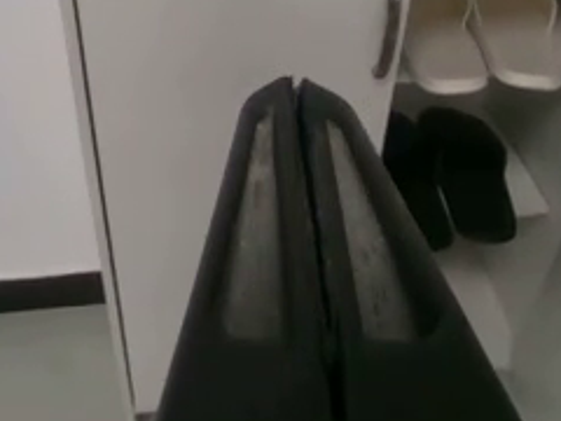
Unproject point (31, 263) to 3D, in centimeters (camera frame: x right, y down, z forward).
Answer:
(-37.2, 7.7, 113.0)

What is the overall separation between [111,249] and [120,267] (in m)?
0.04

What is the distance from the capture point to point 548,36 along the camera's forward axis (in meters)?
0.77

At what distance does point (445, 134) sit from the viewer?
3.104ft

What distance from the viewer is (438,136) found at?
94.8cm

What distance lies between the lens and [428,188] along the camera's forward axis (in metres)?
0.92

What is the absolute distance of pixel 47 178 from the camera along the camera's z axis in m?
1.02

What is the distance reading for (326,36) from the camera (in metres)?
0.58

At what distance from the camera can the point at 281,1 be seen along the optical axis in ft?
1.79

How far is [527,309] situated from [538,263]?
0.296ft

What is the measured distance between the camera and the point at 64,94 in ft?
3.01

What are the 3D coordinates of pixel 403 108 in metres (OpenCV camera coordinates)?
(0.159, -0.135, 1.005)

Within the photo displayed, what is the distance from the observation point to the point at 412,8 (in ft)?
2.46

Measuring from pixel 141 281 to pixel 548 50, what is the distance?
456 millimetres

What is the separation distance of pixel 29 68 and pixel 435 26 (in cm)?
47.2

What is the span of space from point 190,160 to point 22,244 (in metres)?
0.55

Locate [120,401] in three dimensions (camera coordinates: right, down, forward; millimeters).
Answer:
(-233, 273, 1121)

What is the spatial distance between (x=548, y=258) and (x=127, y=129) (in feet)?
1.84
